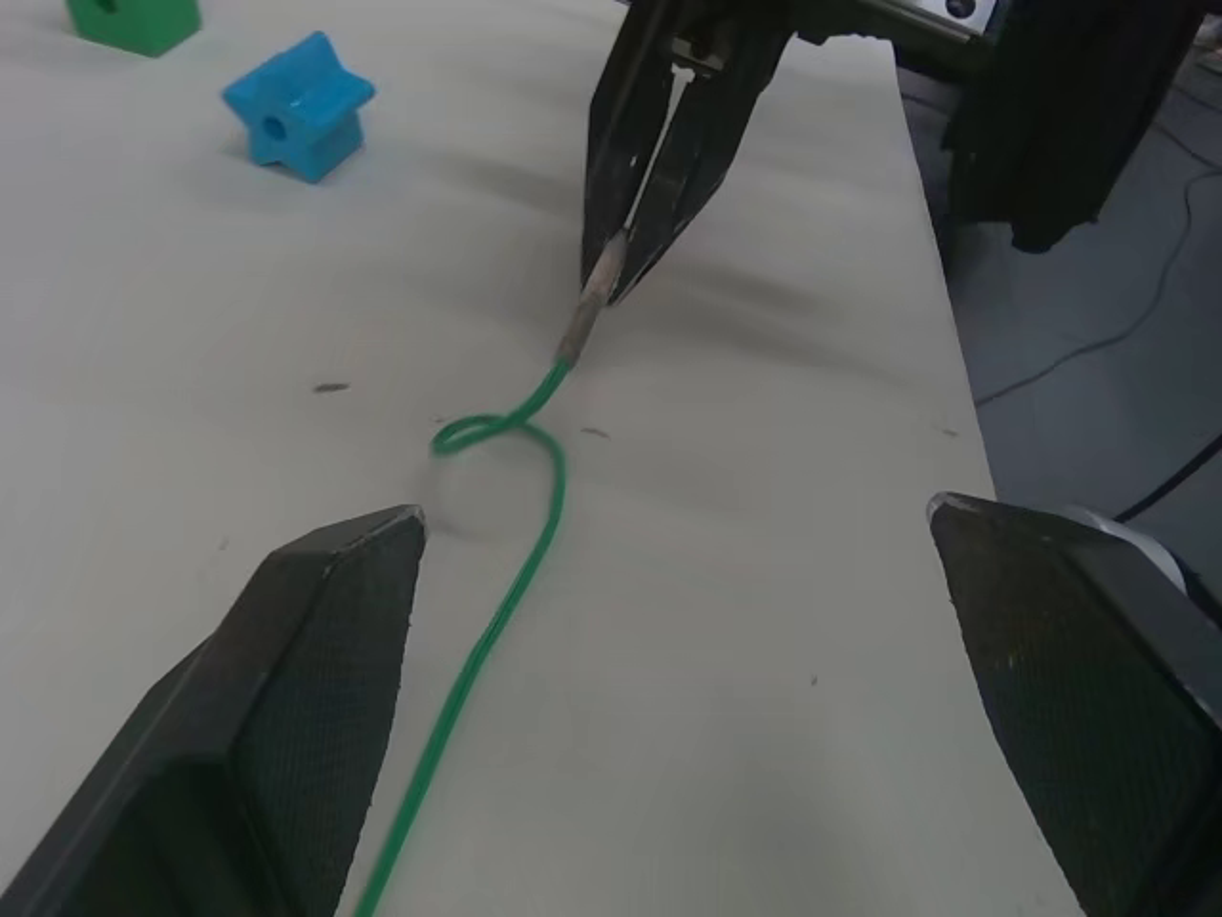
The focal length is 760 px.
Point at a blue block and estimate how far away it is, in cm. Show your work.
Location: (296, 119)
Opposite edges: (249, 148), (360, 77)
Size in the image = √((360 − 249)² + (148 − 77)²) = 132 px
Actual size ≈ 3.8 cm
Depth = focal length × actual size / size in the image = 760 × 3.8 / 132 = 21.9 cm
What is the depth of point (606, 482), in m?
0.165
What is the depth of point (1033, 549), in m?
0.079
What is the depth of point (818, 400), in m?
0.196
